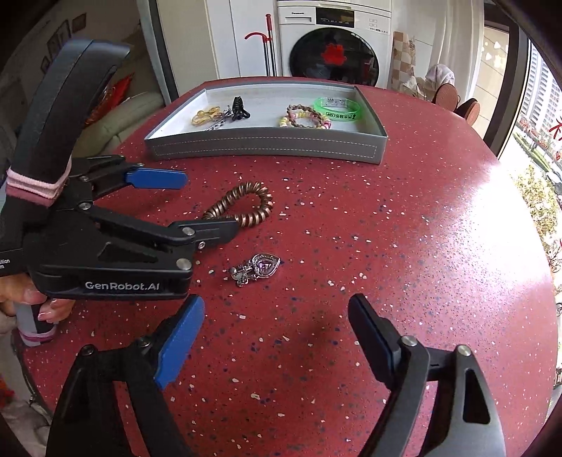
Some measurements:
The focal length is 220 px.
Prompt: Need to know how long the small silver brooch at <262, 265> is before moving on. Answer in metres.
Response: Roughly 0.035 metres.

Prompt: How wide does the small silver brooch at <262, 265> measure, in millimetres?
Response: Roughly 15 millimetres.

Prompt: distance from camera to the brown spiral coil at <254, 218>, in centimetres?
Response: Around 16.4 centimetres.

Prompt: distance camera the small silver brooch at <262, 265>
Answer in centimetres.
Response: I'd estimate 14.9 centimetres.

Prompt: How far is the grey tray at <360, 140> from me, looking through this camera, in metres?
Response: The camera is 0.192 metres from the grey tray at <360, 140>.

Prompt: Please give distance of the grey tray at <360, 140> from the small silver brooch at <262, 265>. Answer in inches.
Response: roughly 6.3 inches

